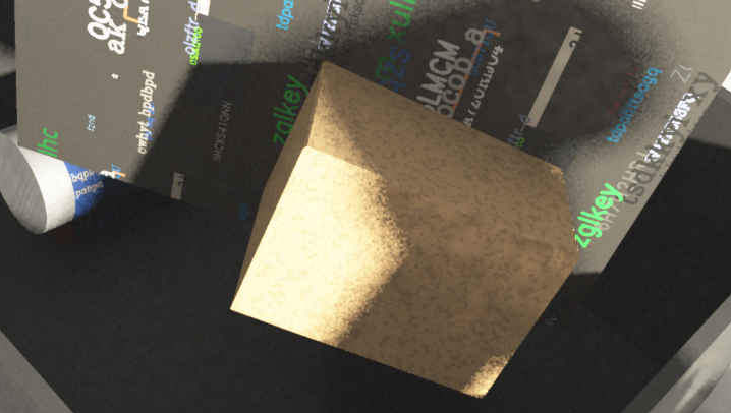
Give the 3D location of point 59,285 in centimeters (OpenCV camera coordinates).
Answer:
(-15.6, 4.0, 49.1)

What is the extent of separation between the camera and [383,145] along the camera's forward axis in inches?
10.57

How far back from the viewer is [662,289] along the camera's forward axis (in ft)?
1.458

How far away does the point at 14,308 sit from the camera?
481 millimetres

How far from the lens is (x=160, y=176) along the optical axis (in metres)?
0.345

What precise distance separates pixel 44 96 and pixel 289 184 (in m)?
0.121

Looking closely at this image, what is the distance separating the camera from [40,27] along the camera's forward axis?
0.312 metres

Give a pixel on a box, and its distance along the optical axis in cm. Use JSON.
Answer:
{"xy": [405, 236], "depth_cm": 26.5}

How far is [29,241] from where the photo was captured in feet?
1.664

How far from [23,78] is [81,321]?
18.3cm

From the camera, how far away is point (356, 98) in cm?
28.5

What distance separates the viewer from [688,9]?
25.8 cm

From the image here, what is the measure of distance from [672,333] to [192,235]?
251 millimetres

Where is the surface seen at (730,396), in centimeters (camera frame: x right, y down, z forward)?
(18.3, 9.5, 47.5)

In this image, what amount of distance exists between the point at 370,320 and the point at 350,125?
0.058 metres
